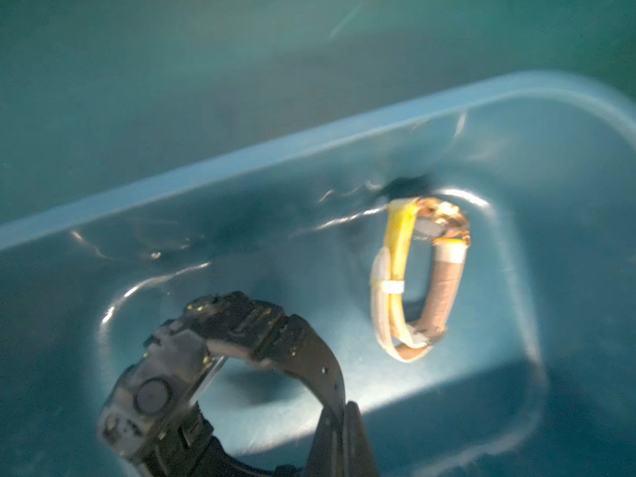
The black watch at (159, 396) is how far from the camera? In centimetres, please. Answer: 7.6 cm
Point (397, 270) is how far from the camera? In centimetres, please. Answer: 10.1 cm
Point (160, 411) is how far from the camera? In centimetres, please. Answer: 7.5 cm
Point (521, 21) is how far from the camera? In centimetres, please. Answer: 13.1 cm
